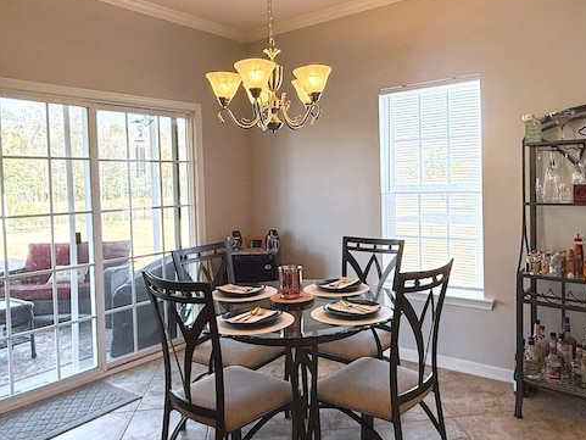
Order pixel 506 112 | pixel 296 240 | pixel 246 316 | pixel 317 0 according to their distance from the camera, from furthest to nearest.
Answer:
pixel 296 240 > pixel 317 0 > pixel 506 112 > pixel 246 316

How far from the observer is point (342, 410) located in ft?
7.24

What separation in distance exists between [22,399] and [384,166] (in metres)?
2.98

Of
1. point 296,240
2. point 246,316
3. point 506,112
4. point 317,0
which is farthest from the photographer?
point 296,240

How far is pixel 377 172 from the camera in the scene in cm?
370

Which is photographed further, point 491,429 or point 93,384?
point 93,384

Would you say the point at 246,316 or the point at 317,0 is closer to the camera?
the point at 246,316

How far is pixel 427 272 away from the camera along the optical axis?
6.59 ft

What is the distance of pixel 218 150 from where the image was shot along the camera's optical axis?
438cm

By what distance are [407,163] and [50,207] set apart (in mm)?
2615

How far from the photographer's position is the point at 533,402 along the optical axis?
287 cm

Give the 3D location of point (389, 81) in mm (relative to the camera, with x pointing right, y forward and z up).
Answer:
(761, 3559, 1096)

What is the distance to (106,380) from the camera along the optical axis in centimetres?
357

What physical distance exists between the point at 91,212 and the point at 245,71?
198cm

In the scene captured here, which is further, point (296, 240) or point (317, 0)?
point (296, 240)

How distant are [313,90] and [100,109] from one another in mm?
2028

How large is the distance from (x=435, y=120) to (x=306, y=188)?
133 cm

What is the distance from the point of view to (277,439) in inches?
105

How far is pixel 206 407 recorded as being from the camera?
82.1 inches

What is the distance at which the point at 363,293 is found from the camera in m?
2.62

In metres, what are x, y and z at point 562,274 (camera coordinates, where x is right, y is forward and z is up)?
(1.58, 2.62, -0.32)

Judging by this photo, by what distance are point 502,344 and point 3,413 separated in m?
3.28

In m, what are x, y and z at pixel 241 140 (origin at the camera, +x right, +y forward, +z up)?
(-0.50, 4.59, 0.78)
